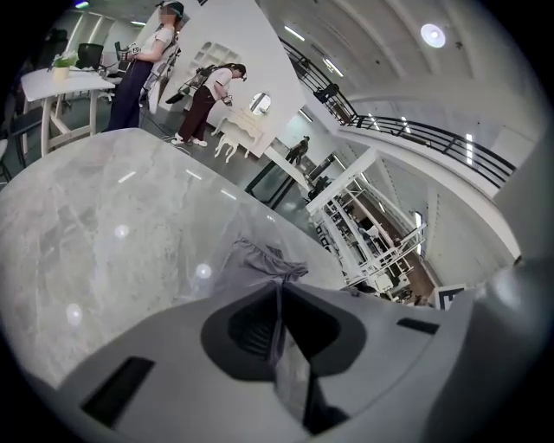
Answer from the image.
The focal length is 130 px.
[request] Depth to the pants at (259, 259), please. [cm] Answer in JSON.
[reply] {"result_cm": 32.5}
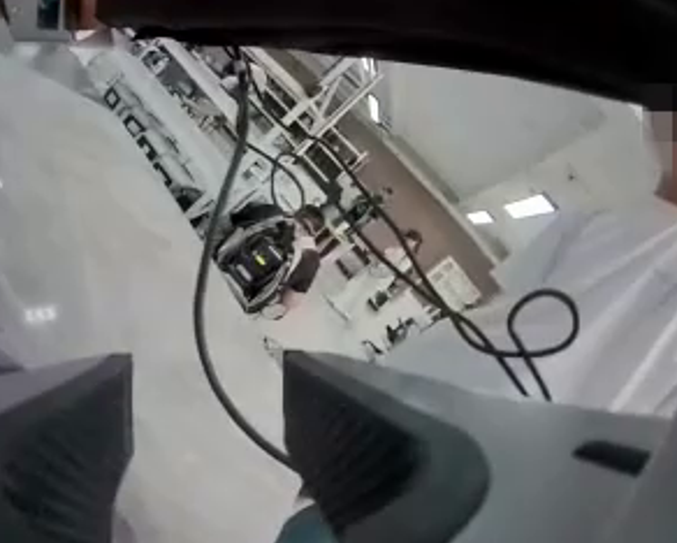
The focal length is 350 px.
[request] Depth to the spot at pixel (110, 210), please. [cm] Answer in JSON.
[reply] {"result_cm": 34.1}
